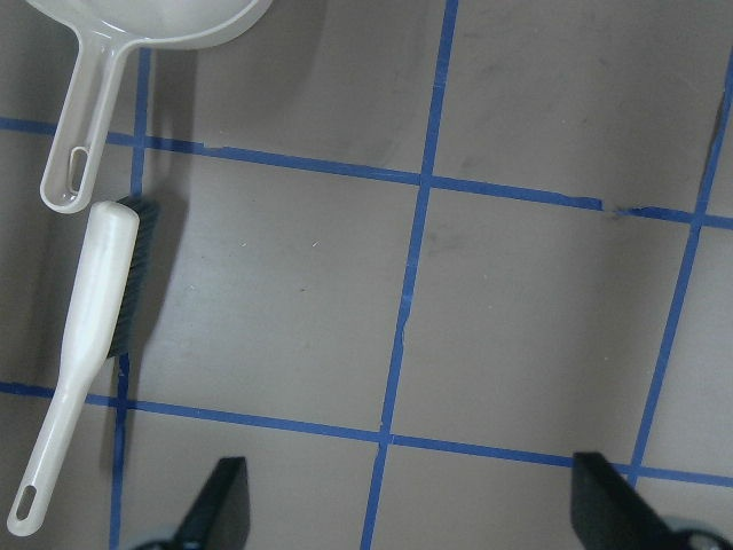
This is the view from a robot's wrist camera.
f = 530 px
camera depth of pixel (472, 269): 0.47 m
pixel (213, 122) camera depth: 0.45 m
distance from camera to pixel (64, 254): 0.47 m
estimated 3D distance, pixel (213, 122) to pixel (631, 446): 0.48 m
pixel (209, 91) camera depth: 0.44 m
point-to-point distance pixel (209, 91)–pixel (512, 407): 0.39 m
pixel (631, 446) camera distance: 0.50 m
